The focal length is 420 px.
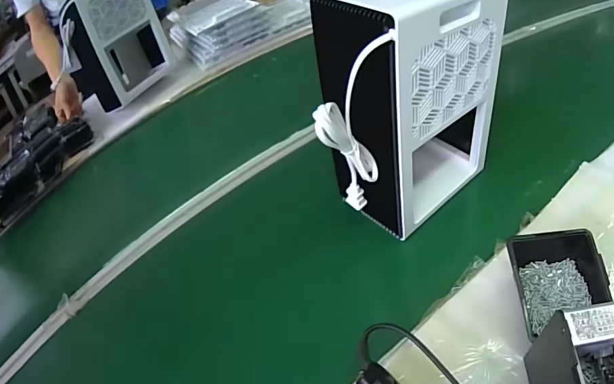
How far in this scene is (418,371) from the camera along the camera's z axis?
437 mm

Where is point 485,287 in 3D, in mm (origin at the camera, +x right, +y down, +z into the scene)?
(227, 123, 491)

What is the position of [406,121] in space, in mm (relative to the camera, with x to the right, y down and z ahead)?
(108, -80, 454)

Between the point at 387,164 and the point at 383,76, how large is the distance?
12.7 cm

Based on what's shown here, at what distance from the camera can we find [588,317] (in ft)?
0.971

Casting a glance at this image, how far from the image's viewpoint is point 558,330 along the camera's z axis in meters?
0.312

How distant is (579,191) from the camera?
0.567 m

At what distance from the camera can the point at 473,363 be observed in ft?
1.418

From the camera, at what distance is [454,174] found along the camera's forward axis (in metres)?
0.641

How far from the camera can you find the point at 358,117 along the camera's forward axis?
0.442m

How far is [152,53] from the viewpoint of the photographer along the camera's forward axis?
1.110 m

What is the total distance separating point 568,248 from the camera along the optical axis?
478 mm

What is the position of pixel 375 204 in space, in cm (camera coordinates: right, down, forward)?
(9.4, 1.7, 56.3)

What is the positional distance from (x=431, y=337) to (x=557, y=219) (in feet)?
0.890
